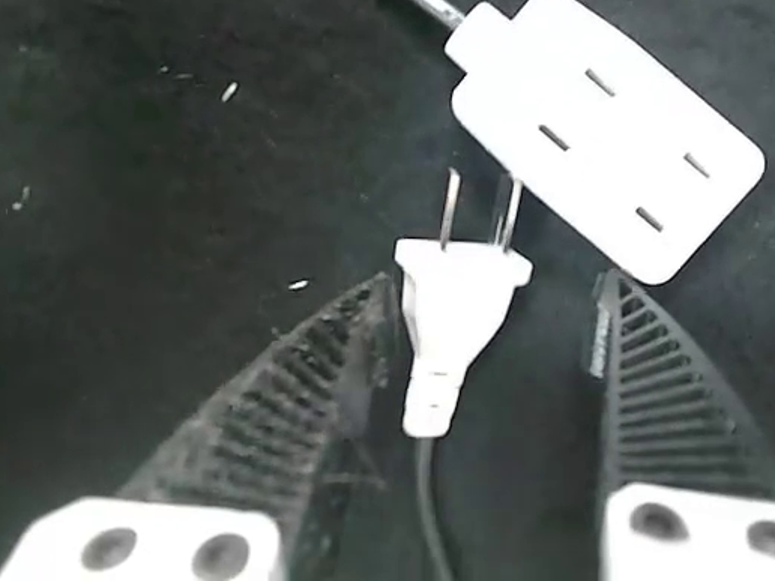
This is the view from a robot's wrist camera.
- If you numbered the white rectangular socket block @ (x=609, y=138) and the white two-prong plug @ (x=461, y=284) from left to right, which would get number 1: the white two-prong plug or the white rectangular socket block @ (x=609, y=138)?
- The white two-prong plug
- Would the white rectangular socket block @ (x=609, y=138) survive a crop that discards the right half of the image?
- No
- Treating the picture as a map oriented with south at the top, which is further south: the white rectangular socket block @ (x=609, y=138) or the white two-prong plug?
- The white rectangular socket block
- In standard image coordinates, where y grows downward, which of the white rectangular socket block @ (x=609, y=138) or the white two-prong plug has the larger y value?
- The white two-prong plug
